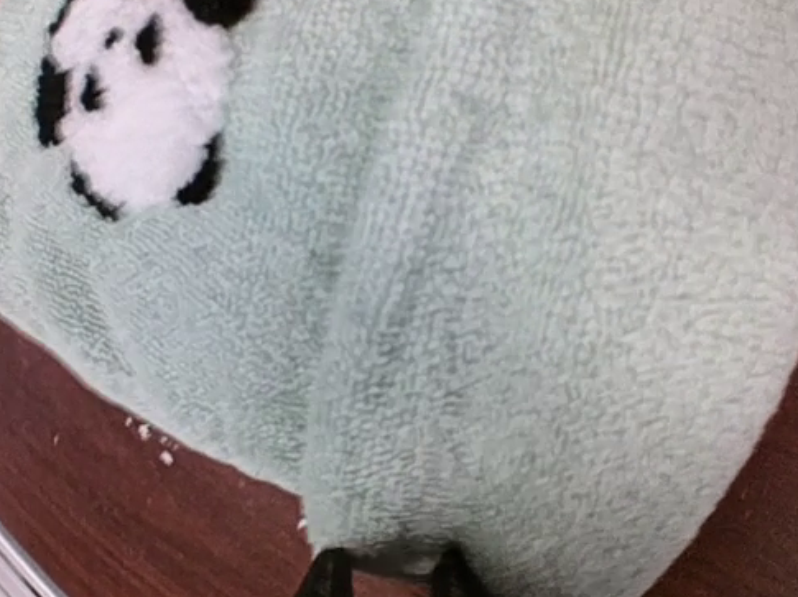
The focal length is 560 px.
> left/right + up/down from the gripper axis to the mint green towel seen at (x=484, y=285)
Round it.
1 cm right, 6 cm up
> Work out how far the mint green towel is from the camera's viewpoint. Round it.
8 cm
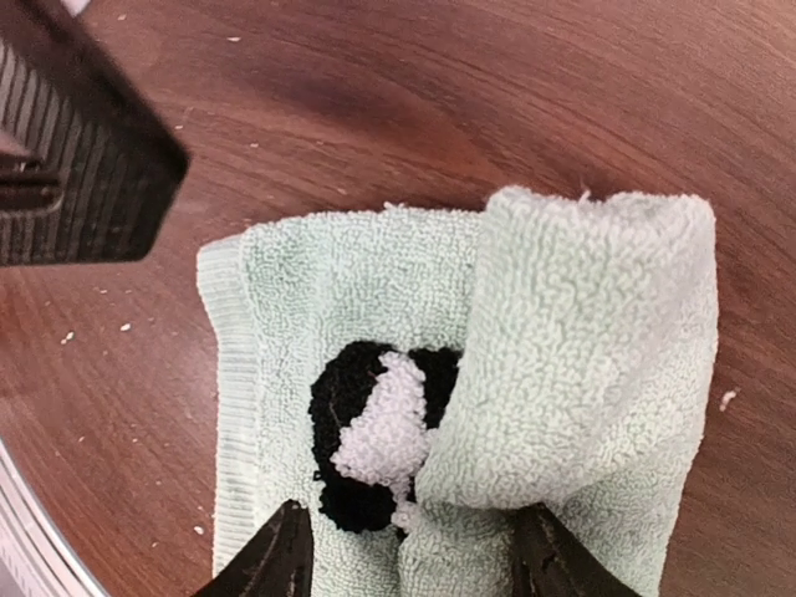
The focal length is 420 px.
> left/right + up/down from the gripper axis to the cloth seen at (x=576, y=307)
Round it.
3 cm right, 6 cm up
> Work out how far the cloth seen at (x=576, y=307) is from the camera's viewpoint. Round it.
6 cm
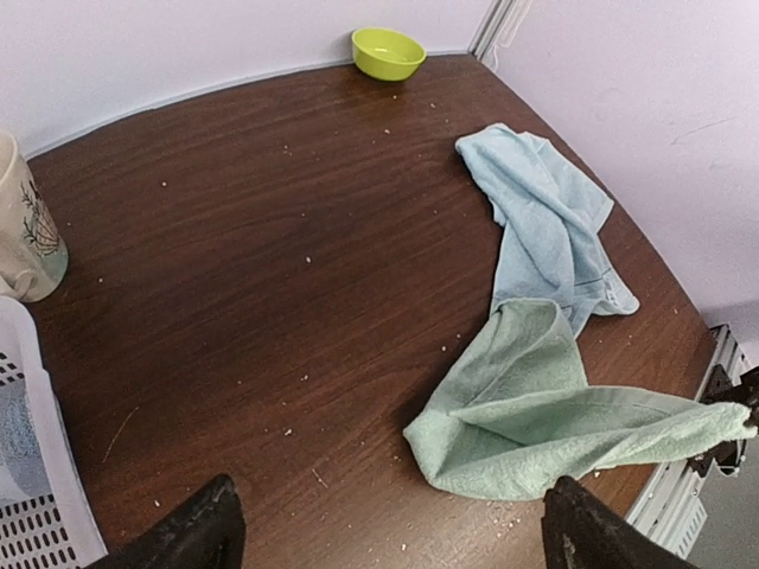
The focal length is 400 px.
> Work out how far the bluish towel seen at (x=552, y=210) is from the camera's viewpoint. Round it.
45 cm
